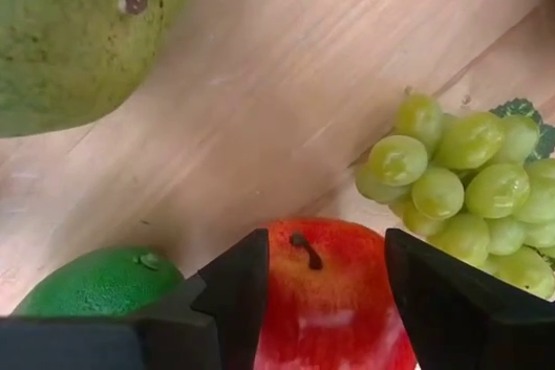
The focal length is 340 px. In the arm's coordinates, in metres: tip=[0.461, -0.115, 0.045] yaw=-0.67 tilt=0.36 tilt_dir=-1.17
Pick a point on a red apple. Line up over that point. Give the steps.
Red apple: at (333, 328)
Going straight down, the gripper lands at: (326, 243)
Offset right in the image ≈ -0.008 m, ignoring height (the point only appears right of the landing spot because of the viewpoint)
Offset up in the image ≈ -0.008 m
Image right, in the arm's axes = (cos(yaw), sin(yaw)) = (cos(-0.67), sin(-0.67)) = (0.784, -0.621)
Image up, in the arm's axes = (-sin(yaw), cos(yaw)) = (0.621, 0.784)
Move = offset right * image right + offset up * image up = -0.008 * (0.784, -0.621) + (-0.008) * (0.621, 0.784) = (-0.011, -0.001) m
Goal = tip + move = (0.461, -0.115) + (-0.011, -0.001) = (0.450, -0.116) m
Distance to move = sqrt((-0.011)^2 + (-0.001)^2) = 0.011 m
Lined up to begin with (within 0.02 m)? 0.011 < 0.02, so yes
